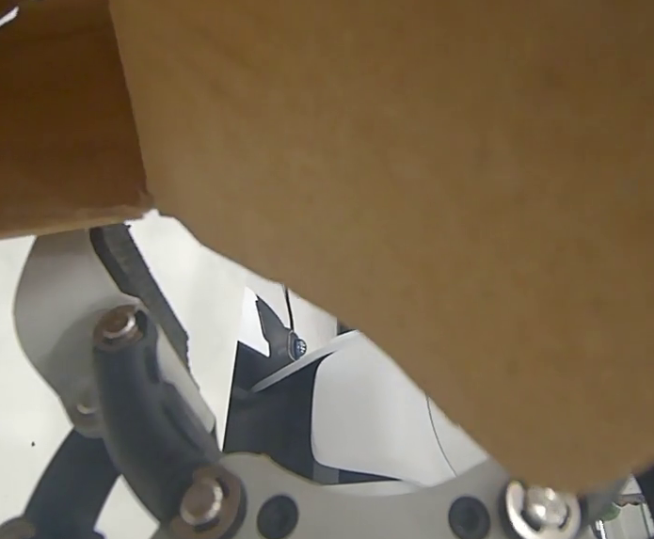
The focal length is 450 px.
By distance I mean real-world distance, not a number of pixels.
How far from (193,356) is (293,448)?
0.310 metres

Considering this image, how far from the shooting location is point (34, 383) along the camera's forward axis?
0.951ft

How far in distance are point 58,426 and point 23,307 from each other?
0.257m

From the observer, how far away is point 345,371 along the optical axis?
623mm

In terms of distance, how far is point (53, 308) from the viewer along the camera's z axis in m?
0.084

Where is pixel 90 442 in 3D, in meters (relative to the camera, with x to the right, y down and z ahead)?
(-0.042, 0.030, 0.088)

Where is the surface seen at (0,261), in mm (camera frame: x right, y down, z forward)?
(-190, -5, 278)

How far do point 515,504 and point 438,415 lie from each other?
0.479 m

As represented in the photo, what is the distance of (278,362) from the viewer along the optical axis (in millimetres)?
1007

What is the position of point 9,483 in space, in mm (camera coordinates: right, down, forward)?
(-171, 115, 269)

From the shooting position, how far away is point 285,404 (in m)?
0.721

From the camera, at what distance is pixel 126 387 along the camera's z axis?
0.255 feet

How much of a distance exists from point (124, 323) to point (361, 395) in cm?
52.7

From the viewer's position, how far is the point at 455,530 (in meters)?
0.062

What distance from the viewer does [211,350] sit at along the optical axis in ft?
1.478

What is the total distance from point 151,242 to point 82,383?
334 mm

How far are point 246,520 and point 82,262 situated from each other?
5.5 cm

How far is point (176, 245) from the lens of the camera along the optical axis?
0.427m
